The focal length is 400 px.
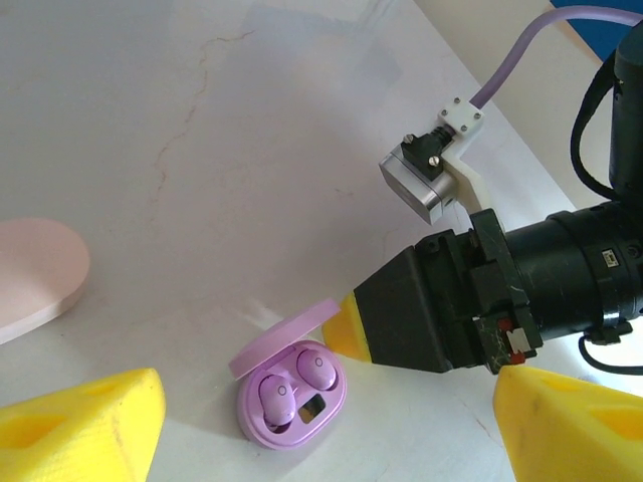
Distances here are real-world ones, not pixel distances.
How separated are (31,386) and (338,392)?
0.429 feet

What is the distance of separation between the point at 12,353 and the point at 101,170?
101mm

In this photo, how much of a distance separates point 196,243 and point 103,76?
12.5cm

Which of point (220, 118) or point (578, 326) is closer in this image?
point (578, 326)

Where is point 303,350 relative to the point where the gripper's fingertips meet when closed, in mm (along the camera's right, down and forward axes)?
(-11, 21, 105)

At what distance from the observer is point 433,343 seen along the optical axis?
177 mm

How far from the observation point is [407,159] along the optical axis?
0.712 feet

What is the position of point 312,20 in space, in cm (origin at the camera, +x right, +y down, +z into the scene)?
(-1.0, -24.0, 42.9)

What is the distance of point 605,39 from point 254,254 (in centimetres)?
61.2

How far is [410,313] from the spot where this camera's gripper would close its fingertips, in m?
0.10

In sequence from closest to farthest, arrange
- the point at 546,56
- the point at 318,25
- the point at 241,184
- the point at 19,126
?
the point at 19,126
the point at 241,184
the point at 318,25
the point at 546,56

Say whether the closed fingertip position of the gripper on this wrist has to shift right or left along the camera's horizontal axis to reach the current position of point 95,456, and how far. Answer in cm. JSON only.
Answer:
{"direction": "left", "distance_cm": 4.1}

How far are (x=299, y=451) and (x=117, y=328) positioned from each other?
0.341ft

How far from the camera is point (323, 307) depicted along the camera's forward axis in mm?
178

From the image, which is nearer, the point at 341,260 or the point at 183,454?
the point at 183,454

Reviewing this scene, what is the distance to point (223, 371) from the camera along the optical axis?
19.2cm

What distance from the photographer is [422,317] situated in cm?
18.1

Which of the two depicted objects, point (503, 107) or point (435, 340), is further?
point (503, 107)

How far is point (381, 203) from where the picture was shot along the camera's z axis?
0.33 m

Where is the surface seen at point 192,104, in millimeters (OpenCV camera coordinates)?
(-89, -93, 270)

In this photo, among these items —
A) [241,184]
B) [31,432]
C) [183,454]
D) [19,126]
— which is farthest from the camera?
[241,184]

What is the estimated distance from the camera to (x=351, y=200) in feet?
1.01

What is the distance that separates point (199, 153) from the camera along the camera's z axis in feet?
0.83

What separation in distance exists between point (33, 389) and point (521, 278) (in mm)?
205

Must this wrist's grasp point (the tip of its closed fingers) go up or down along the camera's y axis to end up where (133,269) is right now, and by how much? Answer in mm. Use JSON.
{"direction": "up", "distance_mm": 20}

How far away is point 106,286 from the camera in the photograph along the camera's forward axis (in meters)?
0.18

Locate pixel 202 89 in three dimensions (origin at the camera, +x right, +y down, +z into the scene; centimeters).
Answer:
(-8.6, -10.8, 28.3)
